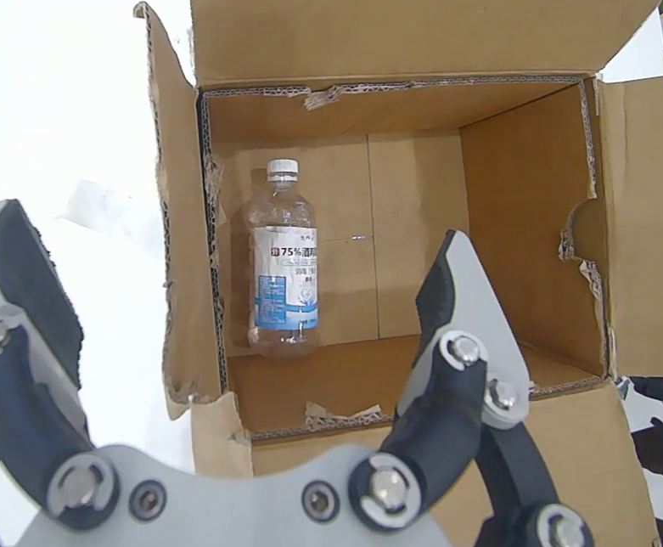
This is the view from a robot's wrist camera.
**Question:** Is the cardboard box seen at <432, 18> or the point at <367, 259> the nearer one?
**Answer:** The cardboard box seen at <432, 18>

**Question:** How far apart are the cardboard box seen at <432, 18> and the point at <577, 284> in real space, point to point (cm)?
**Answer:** 24.9 centimeters

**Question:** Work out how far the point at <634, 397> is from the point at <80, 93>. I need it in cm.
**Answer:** 77.0 centimeters

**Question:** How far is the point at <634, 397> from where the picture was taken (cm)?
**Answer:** 61.8 centimeters

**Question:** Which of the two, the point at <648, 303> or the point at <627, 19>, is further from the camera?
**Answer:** The point at <648, 303>

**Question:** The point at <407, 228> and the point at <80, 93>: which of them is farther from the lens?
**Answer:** The point at <407, 228>

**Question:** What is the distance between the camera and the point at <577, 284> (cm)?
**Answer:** 37.7 centimeters

